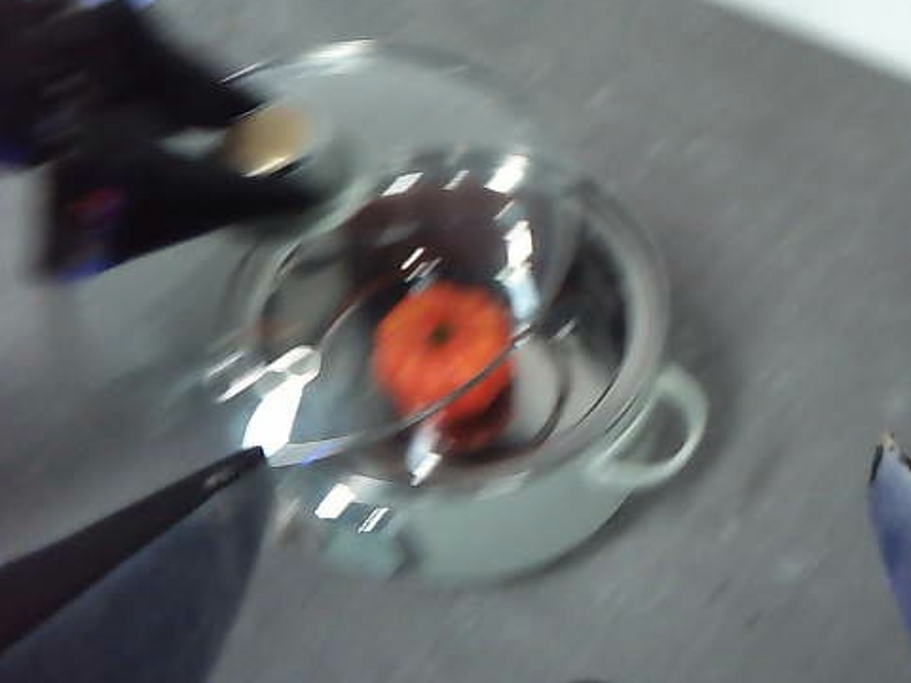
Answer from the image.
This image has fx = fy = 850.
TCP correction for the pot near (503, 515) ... left by 34 millimetres and down by 173 millimetres
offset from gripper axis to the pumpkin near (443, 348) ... left by 73 millimetres and down by 124 millimetres
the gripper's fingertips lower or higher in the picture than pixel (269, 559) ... higher
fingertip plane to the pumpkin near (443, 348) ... 320 millimetres
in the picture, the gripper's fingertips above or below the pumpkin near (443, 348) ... below
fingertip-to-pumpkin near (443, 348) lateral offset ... left by 73 millimetres
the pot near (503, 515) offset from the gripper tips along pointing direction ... 233 millimetres
